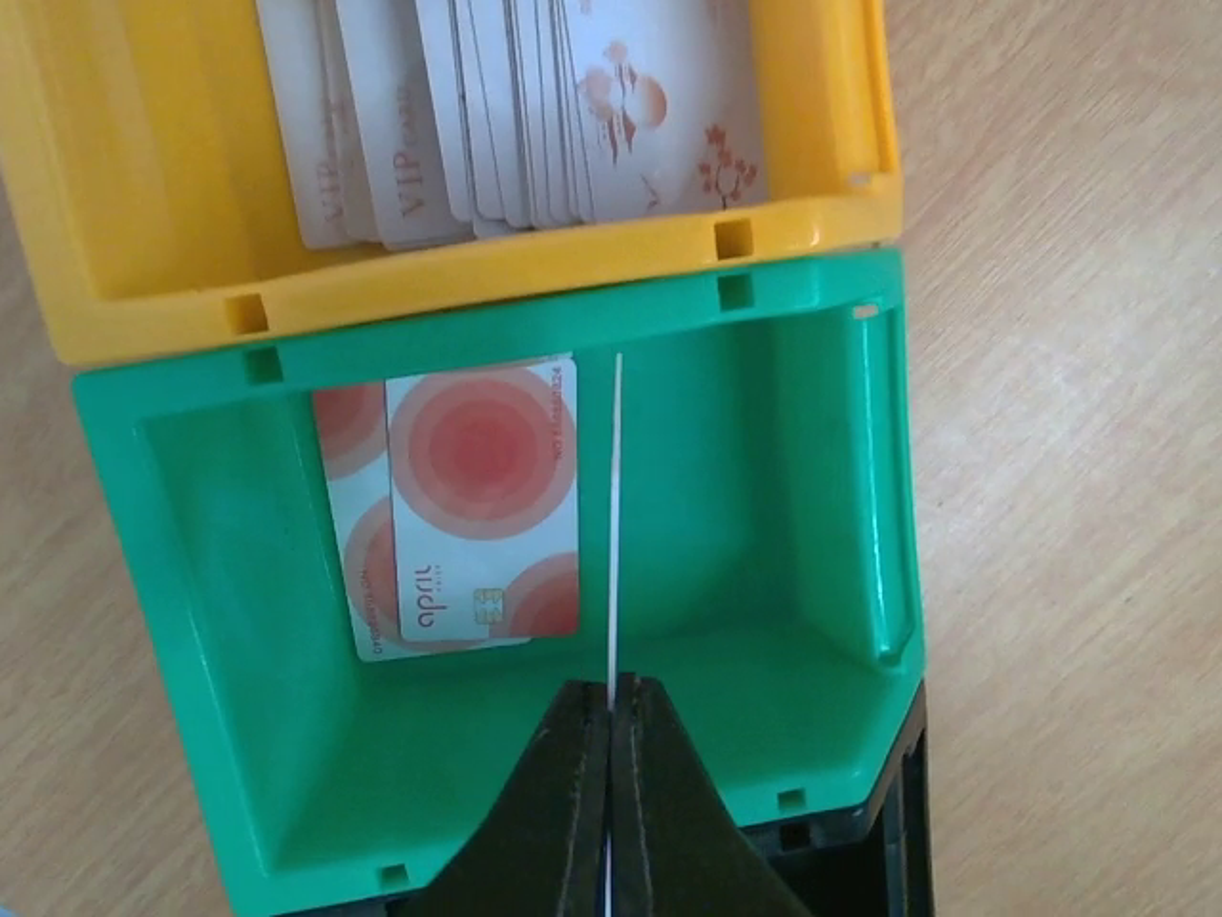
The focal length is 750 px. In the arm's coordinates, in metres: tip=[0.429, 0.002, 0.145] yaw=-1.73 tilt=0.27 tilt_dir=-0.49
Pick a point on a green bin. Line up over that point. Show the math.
Green bin: at (802, 631)
Where the gripper would land: (573, 482)
Offset right in the picture ≈ 0.067 m
Offset up in the picture ≈ -0.043 m
Picture right, in the arm's axes = (cos(yaw), sin(yaw)) = (cos(-1.73), sin(-1.73)) = (-0.159, -0.987)
Picture up, in the arm's axes = (-sin(yaw), cos(yaw)) = (0.987, -0.159)
Move = offset right × picture right + offset up × picture up = 0.067 × (-0.159, -0.987) + (-0.043) × (0.987, -0.159) = (-0.053, -0.059) m
Target = tip + move = (0.429, 0.002) + (-0.053, -0.059) = (0.376, -0.057) m
Length of the move = √((-0.053)² + (-0.059)²) = 0.079 m
Lined up before the move (within 0.02 m)? 0.079 ≥ 0.02, so no
